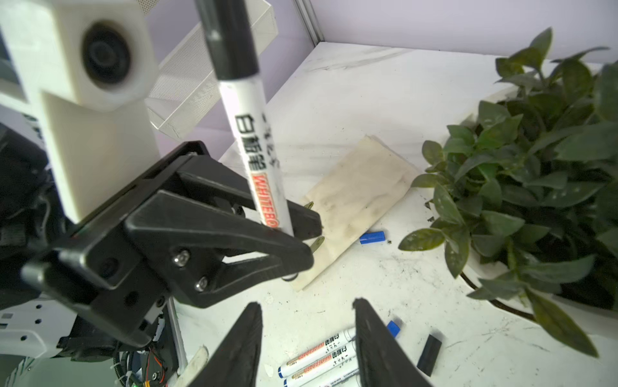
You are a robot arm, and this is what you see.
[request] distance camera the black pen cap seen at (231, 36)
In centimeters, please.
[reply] 5.8 centimeters
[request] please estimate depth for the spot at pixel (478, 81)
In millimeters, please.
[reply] 350 millimeters
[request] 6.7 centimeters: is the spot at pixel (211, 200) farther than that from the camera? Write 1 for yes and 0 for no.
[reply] 1
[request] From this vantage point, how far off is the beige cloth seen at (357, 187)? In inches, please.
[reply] 14.0 inches
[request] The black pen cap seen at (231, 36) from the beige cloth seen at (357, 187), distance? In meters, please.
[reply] 0.317 meters
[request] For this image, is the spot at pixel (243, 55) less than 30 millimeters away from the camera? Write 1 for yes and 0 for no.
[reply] 0
